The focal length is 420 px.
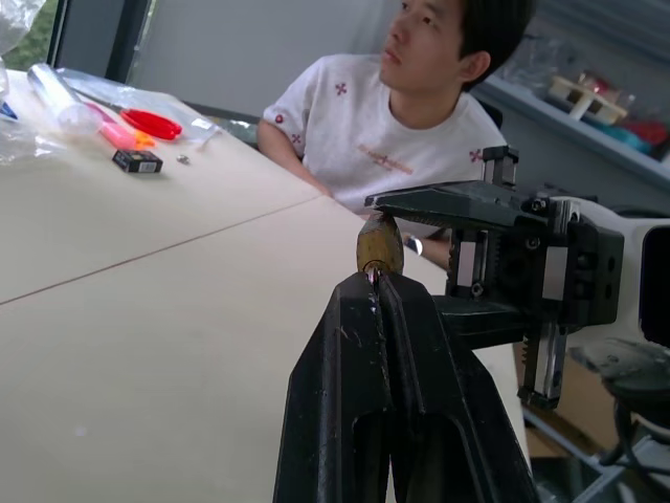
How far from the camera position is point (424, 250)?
2.823 feet

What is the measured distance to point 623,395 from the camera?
0.25 meters

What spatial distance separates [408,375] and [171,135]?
60.4 cm

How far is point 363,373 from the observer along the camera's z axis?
63 mm

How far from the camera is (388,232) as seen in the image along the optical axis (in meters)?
0.11

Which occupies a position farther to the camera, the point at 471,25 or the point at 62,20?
the point at 62,20

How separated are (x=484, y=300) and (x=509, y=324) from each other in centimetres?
1.6

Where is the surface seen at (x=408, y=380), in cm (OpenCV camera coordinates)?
(1.1, 1.9, 6.2)

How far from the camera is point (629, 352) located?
230 millimetres

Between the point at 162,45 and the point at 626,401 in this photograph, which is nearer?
the point at 626,401

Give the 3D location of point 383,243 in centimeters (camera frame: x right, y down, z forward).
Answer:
(1.3, -0.3, 10.7)

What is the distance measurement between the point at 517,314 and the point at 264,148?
85.0 cm

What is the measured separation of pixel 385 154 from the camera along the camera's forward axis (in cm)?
83.0

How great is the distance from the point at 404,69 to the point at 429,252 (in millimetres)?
360

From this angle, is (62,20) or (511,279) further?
(62,20)

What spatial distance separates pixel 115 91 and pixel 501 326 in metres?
0.66

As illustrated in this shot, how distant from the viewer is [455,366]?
0.07 m

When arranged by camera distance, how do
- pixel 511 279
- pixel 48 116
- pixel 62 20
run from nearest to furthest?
pixel 511 279, pixel 48 116, pixel 62 20

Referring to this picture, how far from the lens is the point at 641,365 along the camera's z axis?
0.774ft

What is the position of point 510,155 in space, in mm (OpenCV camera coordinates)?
(78, -44, 181)

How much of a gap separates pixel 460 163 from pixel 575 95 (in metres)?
0.91

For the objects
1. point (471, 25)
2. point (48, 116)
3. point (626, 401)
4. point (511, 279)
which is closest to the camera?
point (511, 279)

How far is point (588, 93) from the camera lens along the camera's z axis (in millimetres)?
1370
